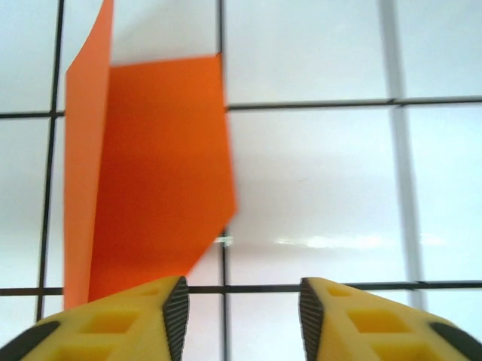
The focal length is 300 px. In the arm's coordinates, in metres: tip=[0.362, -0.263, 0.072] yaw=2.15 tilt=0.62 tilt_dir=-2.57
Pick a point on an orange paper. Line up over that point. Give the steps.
Orange paper: pixel (154, 180)
Going straight down, the gripper lands at: (242, 266)
Gap right in the image: about -0.049 m
Gap up in the image: about 0.046 m
Image right, in the arm's axes = (cos(yaw), sin(yaw)) = (cos(2.15), sin(2.15)) = (-0.547, 0.837)
Image up, in the arm's axes = (-sin(yaw), cos(yaw)) = (-0.837, -0.547)
Move = gap right * image right + gap up * image up = -0.049 * (-0.547, 0.837) + 0.046 * (-0.837, -0.547) = (-0.012, -0.066) m
Goal = tip + move = (0.362, -0.263) + (-0.012, -0.066) = (0.350, -0.329) m
Distance to move = sqrt((-0.012)^2 + (-0.066)^2) = 0.067 m
Already lined up (within 0.02 m)? 0.067 >= 0.02, so no
